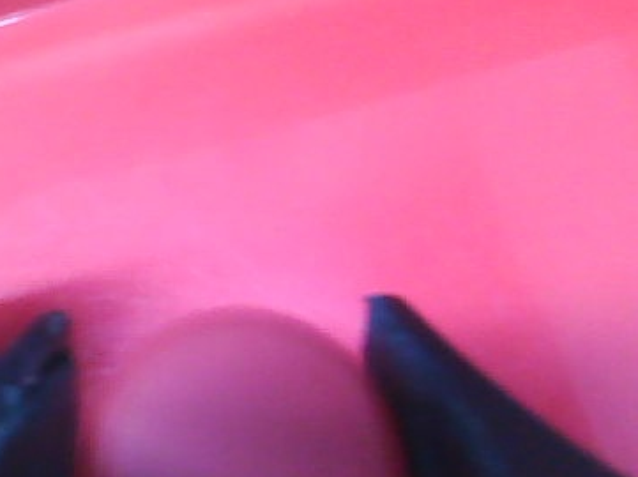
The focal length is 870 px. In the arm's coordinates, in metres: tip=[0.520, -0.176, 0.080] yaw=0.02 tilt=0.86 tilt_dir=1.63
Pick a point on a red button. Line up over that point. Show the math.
Red button: pixel (243, 454)
Where the gripper would land: (232, 372)
Gap right in the image ≈ 0.002 m
Gap up in the image ≈ -0.014 m
Image right, in the arm's axes = (cos(yaw), sin(yaw)) = (cos(0.02), sin(0.02)) = (1.000, 0.020)
Image up, in the arm's axes = (-sin(yaw), cos(yaw)) = (-0.020, 1.000)
Move = gap right × image right + gap up × image up = 0.002 × (1.000, 0.020) + (-0.014) × (-0.020, 1.000) = (0.002, -0.014) m
New position = tip + move = (0.520, -0.176) + (0.002, -0.014) = (0.522, -0.190) m
Distance to move = √(0.002² + (-0.014)²) = 0.014 m
Lined up to begin with (within 0.02 m)? 0.014 < 0.02, so yes
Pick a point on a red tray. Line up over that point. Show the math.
Red tray: pixel (357, 83)
Where the gripper would land: (232, 372)
Gap right in the image ≈ 0.029 m
Gap up in the image ≈ 0.081 m
Image right, in the arm's axes = (cos(yaw), sin(yaw)) = (cos(0.02), sin(0.02)) = (1.000, 0.020)
Image up, in the arm's axes = (-sin(yaw), cos(yaw)) = (-0.020, 1.000)
Move = gap right × image right + gap up × image up = 0.029 × (1.000, 0.020) + 0.081 × (-0.020, 1.000) = (0.027, 0.082) m
New position = tip + move = (0.520, -0.176) + (0.027, 0.082) = (0.547, -0.094) m
Distance to move = √(0.027² + 0.082²) = 0.086 m
Lined up to begin with (within 0.02 m)? 0.086 ≥ 0.02, so no
